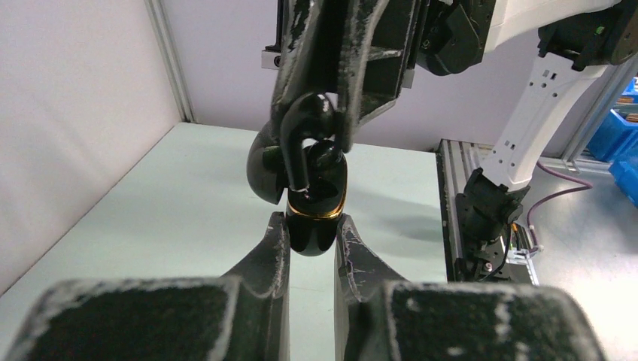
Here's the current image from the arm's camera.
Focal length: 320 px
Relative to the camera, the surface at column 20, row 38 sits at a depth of 20 inches.
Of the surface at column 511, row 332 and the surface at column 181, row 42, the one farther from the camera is the surface at column 181, row 42.
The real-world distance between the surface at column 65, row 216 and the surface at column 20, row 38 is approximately 12 inches.
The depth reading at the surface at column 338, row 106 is 4 inches.
